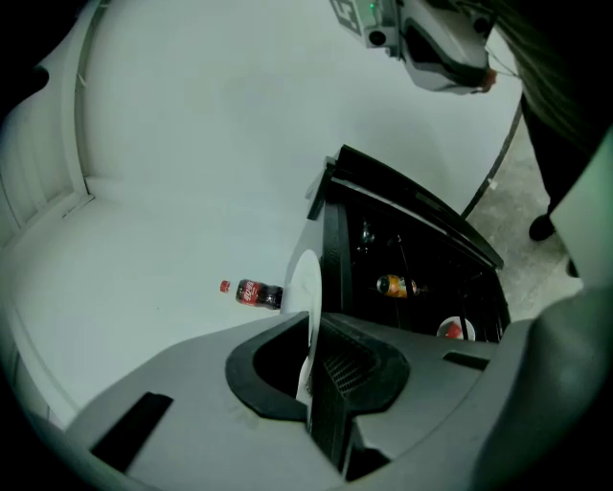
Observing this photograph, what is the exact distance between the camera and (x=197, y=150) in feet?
1.446

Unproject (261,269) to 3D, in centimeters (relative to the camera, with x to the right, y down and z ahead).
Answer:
(-19.3, 10.4, 56.5)

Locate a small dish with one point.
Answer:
(455,329)

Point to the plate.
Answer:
(306, 283)

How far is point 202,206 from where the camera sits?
0.585 metres

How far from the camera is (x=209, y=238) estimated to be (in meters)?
0.569

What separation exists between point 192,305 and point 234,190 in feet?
1.542

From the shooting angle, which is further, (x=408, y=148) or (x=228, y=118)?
(x=408, y=148)

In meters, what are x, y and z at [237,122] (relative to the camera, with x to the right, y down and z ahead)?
(-0.264, -0.445, 0.402)

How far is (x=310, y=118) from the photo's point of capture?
1.360ft

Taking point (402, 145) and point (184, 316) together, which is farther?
point (402, 145)

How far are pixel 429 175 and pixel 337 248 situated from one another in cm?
71.9

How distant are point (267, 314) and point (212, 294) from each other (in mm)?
205

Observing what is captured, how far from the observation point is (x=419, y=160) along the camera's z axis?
1.600ft

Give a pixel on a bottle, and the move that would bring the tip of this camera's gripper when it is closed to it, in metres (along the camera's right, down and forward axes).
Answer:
(397,285), offset (0.230, 0.057, 0.238)

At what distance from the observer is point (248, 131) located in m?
0.429

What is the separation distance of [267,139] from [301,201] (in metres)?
0.278

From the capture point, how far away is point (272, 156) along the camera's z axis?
0.491 metres

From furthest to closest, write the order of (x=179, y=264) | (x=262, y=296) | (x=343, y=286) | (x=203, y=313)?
(x=179, y=264)
(x=203, y=313)
(x=262, y=296)
(x=343, y=286)

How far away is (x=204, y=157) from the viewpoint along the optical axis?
0.463 m
